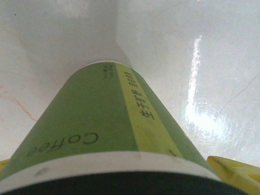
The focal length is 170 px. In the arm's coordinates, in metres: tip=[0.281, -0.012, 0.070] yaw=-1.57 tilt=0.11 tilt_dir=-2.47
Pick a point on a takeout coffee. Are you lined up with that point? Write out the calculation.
Takeout coffee: pixel (91, 130)
Where the gripper would land: (118, 107)
Gap right in the picture ≈ -0.012 m
Gap up in the picture ≈ 0.044 m (measured parallel to the ground, though from here the point appears below the landing spot)
Picture right, in the arm's axes = (cos(yaw), sin(yaw)) = (cos(-1.57), sin(-1.57)) = (0.001, -1.000)
Picture up, in the arm's axes = (-sin(yaw), cos(yaw)) = (1.000, 0.001)
Move = gap right × picture right + gap up × picture up = -0.012 × (0.001, -1.000) + 0.044 × (1.000, 0.001) = (0.044, 0.012) m
New position = tip + move = (0.281, -0.012) + (0.044, 0.012) = (0.325, 0.000) m
Length of the move = √(0.044² + 0.012²) = 0.046 m
Lined up (within 0.02 m)? 0.046 ≥ 0.02, so no
